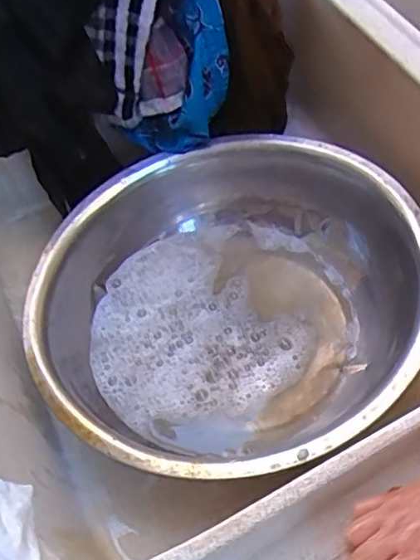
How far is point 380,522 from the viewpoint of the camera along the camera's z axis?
378 millimetres

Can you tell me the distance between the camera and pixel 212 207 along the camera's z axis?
2.369ft

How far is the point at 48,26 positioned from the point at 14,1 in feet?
0.114

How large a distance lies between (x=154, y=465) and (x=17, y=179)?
45.3 cm

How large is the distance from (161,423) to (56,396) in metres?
0.119

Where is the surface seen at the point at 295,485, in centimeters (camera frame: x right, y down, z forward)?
(6.5, 15.7, 42.8)

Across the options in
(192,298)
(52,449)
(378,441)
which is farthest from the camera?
(192,298)

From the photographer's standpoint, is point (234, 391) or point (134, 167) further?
point (134, 167)

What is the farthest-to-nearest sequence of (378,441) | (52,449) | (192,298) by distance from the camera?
(192,298) > (52,449) > (378,441)

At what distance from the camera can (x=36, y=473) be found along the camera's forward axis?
0.497 meters

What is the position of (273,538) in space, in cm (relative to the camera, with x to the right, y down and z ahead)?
(5.1, 20.9, 45.2)

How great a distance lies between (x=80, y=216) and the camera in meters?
0.690

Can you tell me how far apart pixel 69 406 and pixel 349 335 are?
0.312 metres

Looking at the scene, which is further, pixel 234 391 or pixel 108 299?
pixel 108 299

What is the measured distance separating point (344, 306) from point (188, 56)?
0.327 meters

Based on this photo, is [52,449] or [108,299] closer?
[52,449]

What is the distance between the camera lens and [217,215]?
732 millimetres

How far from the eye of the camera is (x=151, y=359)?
2.146 feet

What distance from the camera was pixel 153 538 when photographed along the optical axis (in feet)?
1.815

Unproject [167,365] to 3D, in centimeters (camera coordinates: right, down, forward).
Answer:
(-4.6, 9.5, 64.5)

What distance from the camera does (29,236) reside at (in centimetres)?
81.3

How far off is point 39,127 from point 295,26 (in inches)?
12.50

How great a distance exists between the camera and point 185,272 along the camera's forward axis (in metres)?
0.727
